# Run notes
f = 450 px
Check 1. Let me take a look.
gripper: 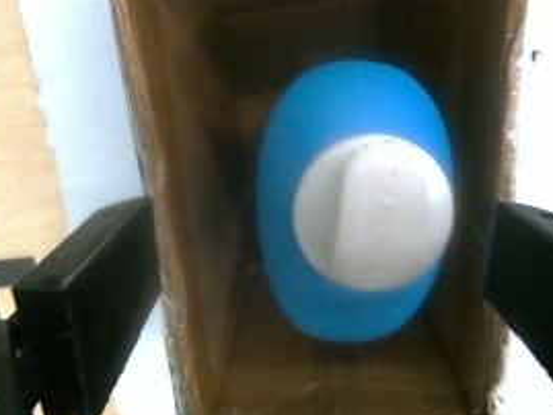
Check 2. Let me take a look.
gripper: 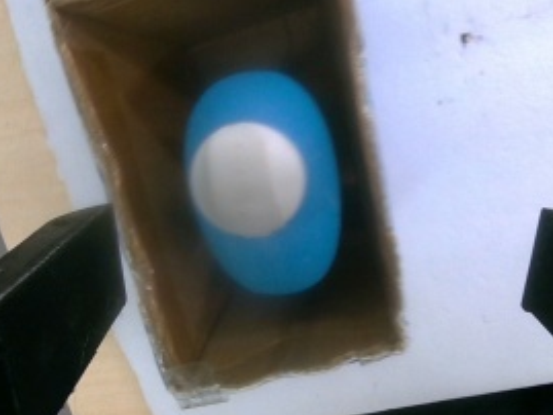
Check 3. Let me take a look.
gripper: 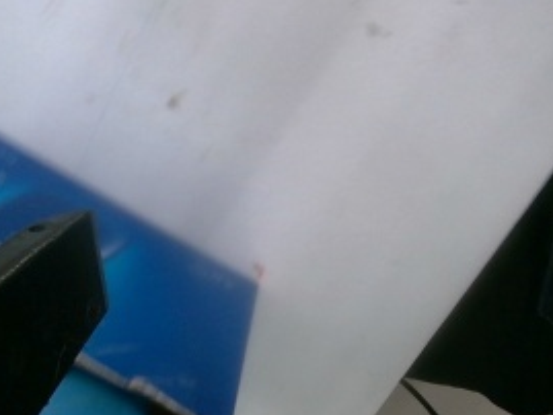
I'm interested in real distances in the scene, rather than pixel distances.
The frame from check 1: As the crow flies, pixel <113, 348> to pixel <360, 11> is 23 centimetres.
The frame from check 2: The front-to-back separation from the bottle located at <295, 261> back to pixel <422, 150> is 15 centimetres.
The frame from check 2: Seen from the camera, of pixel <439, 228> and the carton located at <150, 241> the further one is pixel <439, 228>.
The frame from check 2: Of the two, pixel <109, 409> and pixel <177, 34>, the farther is pixel <109, 409>.
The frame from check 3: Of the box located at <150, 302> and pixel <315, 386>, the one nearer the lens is the box located at <150, 302>.
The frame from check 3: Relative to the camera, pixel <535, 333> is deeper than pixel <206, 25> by 14 centimetres.
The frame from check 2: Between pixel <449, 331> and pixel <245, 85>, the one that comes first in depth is pixel <245, 85>.
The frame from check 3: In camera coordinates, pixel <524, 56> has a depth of 30 centimetres.
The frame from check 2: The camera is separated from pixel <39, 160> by 35 centimetres.
